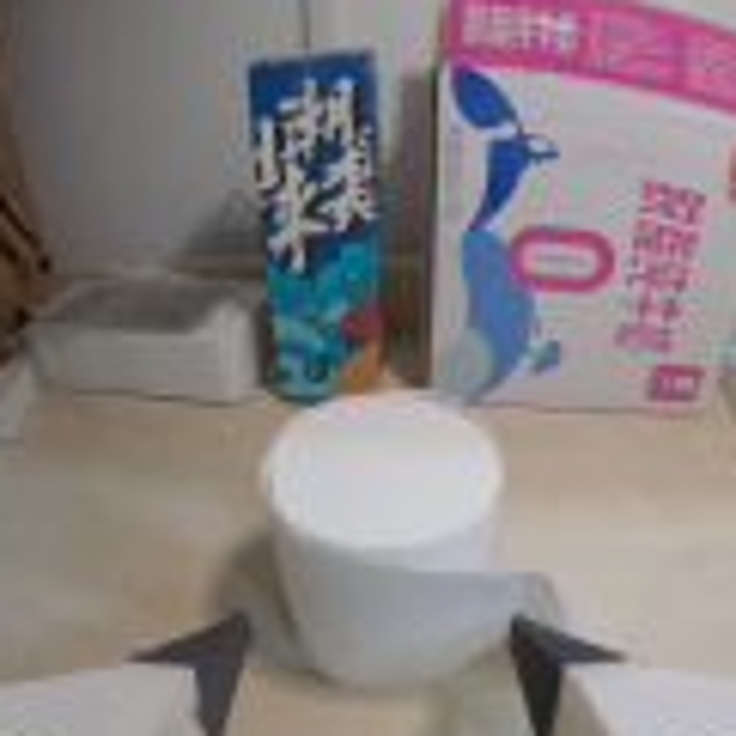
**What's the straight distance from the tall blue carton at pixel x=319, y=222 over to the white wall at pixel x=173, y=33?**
29cm.

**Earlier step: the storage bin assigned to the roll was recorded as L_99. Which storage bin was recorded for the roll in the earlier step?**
The storage bin recorded for the roll was L_99.

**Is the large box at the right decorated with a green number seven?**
No, a pink zero.

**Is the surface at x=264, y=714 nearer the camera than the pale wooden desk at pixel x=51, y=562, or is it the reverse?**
The surface at x=264, y=714.

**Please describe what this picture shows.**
The picture shows a roll standing on a wooden surface between two dark gripper tips, with a narrow patterned box, a larger printed box and a low wrapped package behind it.

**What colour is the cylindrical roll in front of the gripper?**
The cylindrical roll is white.

